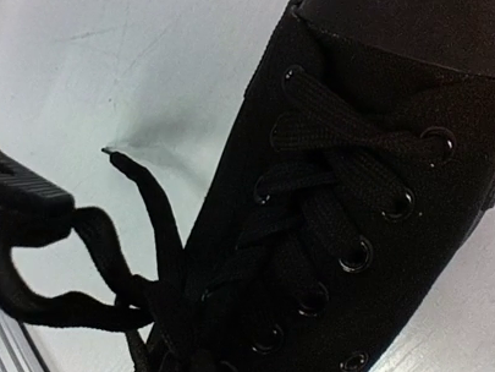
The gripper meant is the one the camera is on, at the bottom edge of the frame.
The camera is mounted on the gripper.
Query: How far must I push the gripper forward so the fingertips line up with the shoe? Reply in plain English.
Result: 0.025 meters forward.
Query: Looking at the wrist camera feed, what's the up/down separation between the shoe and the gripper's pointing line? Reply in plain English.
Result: A correction of 0.045 meters up.
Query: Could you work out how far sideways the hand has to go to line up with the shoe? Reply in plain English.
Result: Roughly 0.041 meters right.
